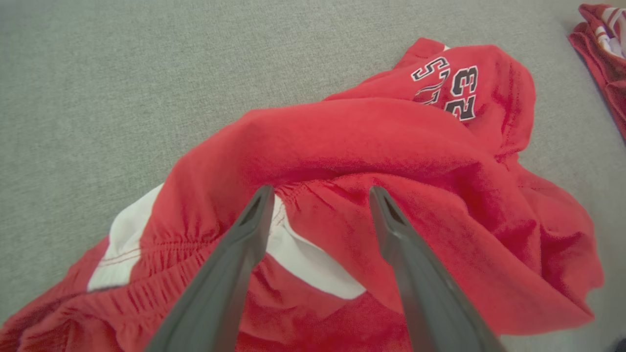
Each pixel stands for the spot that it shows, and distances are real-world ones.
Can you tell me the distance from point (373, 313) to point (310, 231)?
0.060m

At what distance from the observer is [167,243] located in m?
0.107

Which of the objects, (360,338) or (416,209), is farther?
(360,338)

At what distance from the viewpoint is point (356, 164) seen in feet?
0.367

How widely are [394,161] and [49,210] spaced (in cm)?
19.4

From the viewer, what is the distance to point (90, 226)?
13.1 cm

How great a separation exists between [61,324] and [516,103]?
0.917 ft

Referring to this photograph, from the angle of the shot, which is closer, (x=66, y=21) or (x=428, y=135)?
(x=428, y=135)

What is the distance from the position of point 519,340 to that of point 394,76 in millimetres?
194

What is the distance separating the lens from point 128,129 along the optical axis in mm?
152

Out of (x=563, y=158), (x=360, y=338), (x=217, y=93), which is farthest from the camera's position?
(x=563, y=158)

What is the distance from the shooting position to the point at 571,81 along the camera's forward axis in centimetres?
23.6

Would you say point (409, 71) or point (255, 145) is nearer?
point (255, 145)

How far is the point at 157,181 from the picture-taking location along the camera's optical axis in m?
0.143

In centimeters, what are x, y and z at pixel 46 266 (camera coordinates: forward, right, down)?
(12.2, -14.6, 5.4)

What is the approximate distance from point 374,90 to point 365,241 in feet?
0.284

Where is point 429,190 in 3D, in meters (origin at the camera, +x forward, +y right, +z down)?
(0.106, 0.052, 0.010)

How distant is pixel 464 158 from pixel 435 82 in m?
0.053

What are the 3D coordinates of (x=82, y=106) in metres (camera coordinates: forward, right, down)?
(0.155, -0.154, -0.042)

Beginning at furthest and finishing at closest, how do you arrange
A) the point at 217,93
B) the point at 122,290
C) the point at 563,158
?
the point at 563,158 → the point at 217,93 → the point at 122,290

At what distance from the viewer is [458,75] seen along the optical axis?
0.477 ft

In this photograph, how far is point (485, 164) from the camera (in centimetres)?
11.4

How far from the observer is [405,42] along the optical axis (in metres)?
0.215
